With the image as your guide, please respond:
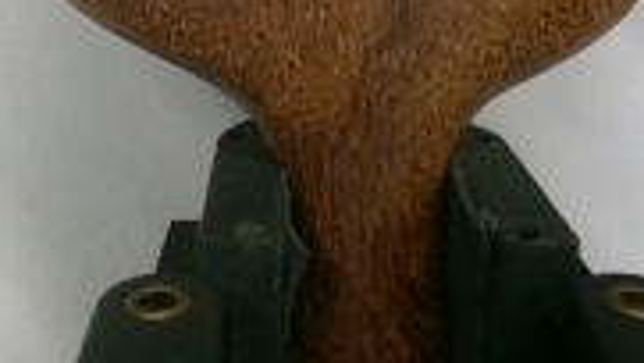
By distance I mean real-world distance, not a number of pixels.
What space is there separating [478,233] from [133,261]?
0.261 feet

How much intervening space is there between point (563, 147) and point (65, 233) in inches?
3.82

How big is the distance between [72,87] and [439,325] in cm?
9.0

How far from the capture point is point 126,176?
140 millimetres

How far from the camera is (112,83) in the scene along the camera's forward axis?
14.3 cm

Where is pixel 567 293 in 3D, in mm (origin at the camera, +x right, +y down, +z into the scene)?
(22, 10, 71)

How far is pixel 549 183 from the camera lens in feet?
0.504

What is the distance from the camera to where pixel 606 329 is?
0.067 m

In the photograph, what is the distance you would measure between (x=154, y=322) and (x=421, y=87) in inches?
1.36

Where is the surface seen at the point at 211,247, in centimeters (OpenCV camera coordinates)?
(-1.0, 0.6, 7.1)

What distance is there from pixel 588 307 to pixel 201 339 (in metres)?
0.033

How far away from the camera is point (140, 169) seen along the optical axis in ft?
0.461

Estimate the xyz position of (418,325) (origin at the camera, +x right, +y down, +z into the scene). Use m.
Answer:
(0.010, 0.015, 0.082)

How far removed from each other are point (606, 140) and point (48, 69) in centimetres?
11.0

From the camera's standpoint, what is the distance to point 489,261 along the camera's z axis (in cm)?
7.2

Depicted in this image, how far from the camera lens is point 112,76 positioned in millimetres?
144

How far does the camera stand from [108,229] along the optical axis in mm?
137

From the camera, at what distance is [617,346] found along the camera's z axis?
0.065 meters
